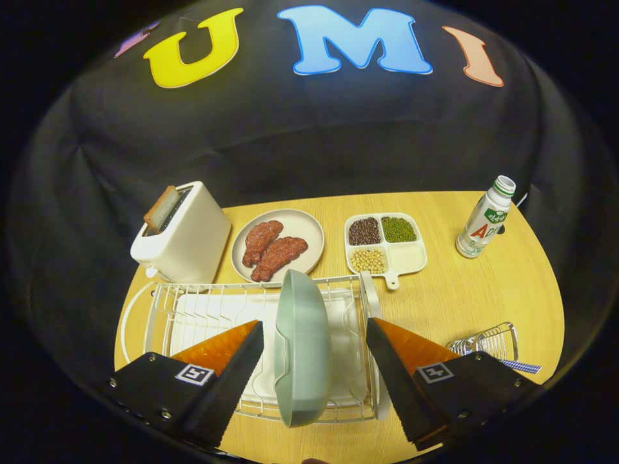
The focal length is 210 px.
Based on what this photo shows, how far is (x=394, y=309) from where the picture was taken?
0.989 ft

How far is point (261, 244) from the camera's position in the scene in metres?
0.43

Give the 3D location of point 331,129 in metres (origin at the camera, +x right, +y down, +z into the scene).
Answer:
(0.052, -0.292, 0.462)

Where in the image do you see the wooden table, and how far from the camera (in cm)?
[467, 290], 28.7 cm

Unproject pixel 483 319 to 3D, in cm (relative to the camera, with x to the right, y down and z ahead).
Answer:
(29.8, 17.1, 23.8)

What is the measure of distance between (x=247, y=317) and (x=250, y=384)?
0.14 m

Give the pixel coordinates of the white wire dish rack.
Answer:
(209, 310)

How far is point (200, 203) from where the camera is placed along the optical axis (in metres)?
0.38

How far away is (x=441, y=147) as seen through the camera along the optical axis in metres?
0.47

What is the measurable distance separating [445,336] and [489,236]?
21.0 centimetres

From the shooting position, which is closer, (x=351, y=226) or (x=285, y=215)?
(x=351, y=226)

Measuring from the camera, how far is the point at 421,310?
0.945ft

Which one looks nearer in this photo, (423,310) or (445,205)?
(423,310)

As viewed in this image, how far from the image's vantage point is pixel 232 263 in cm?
39.0

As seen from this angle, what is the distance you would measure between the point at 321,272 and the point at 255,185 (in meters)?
0.37

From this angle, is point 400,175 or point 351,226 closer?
point 351,226

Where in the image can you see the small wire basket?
[489,341]

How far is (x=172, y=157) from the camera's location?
1.614ft

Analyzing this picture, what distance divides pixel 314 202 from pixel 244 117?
0.31 meters

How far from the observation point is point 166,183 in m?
0.56

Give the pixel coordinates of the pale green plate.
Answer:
[304, 348]
